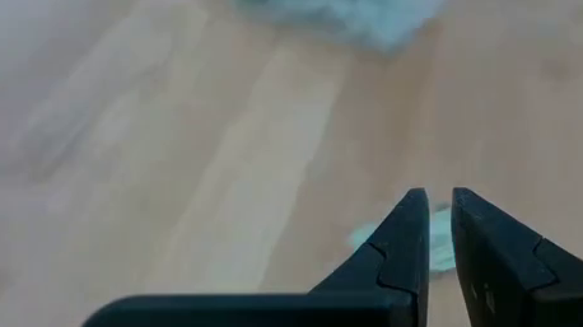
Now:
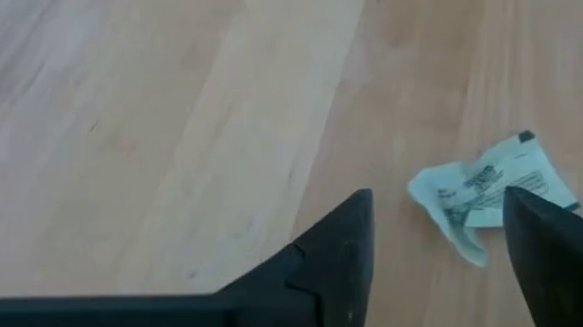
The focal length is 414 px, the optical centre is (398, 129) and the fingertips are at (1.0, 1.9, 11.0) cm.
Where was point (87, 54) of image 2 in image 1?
[126, 138]
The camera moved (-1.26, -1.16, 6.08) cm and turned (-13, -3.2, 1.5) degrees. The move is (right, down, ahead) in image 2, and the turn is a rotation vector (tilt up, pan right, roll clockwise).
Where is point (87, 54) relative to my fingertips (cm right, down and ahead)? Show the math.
Match in image 1: (126, 138)
Lens distortion: small
Without the rotation = (126, 138) rotated by (13, 3.2, -1.5) degrees = (152, 51)
Shift in x = 152 − 87 = 65 px
Pixels from centre = 152 − 398 = -246 px
Depth = (focal length × move right − pixels from centre × move ahead) / shift = (414 × (-1.26) − (-246) × 6.08) / 65 = (-521.64 − (-1495.68)) / 65 = 974.04 / 65 = 15.0 cm
Right of the camera ≈ -11.4 cm
Down from the camera ≈ -2.8 cm
From the fingertips = (right, down, depth) − fingertips = (-11.4, -2.8, 15.0) − (1.0, 1.9, 11.0) = (-12.4, -4.7, 4.0) cm
Between the fingers? no
